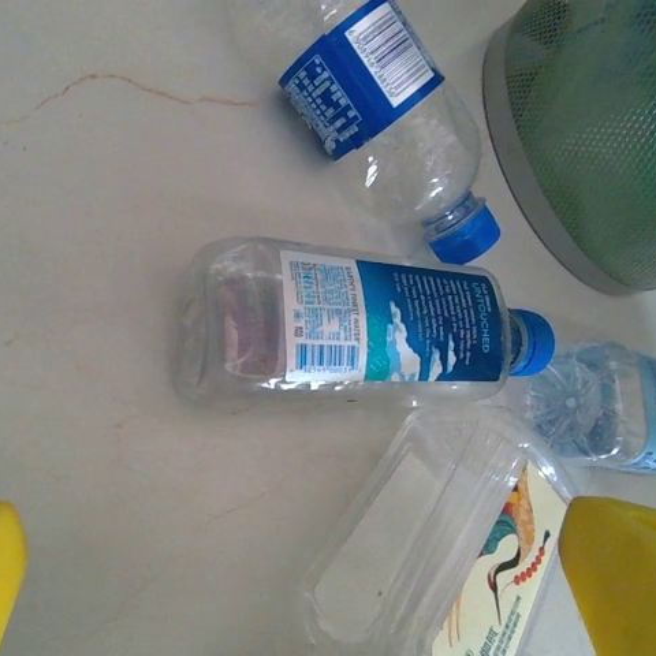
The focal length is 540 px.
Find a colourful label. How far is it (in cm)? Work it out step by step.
Position in the image: (361, 320)
Edges: (392, 266), (393, 381)
Apparent span = √((393 − 392)² + (381 − 266)²) = 115 px
True span ≈ 3.9 cm
Distance = focal length × true span ÷ apparent span = 540 × 3.9 ÷ 115 = 18.3 cm
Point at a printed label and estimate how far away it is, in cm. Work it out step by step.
Position in the image: (368, 71)
Edges: (303, 118), (416, 36)
Apparent span = √((416 − 303)² + (118 − 36)²) = 140 px
True span ≈ 5.3 cm
Distance = focal length × true span ÷ apparent span = 540 × 5.3 ÷ 140 = 20.4 cm
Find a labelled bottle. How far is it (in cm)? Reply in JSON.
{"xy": [289, 320], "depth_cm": 15.9}
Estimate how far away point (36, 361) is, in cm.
16.6
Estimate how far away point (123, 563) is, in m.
0.165
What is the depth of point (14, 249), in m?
0.170
